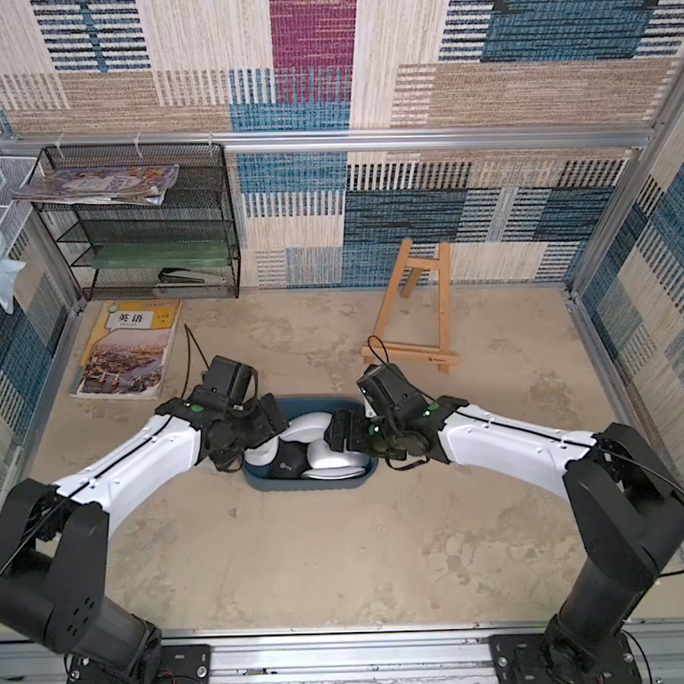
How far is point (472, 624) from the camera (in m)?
0.804
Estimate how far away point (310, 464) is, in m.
0.922
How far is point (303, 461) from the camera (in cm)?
92.4
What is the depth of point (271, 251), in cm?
118.2
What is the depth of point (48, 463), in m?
0.972
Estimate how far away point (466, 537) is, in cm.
87.0
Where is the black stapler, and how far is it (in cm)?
(169, 274), 111.7 cm
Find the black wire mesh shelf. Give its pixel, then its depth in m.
(169, 248), 1.132 m
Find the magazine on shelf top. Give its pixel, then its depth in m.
(86, 185), 0.884 m
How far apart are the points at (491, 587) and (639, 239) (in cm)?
72.4
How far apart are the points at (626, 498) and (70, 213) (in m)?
1.059
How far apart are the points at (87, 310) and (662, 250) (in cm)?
118.7
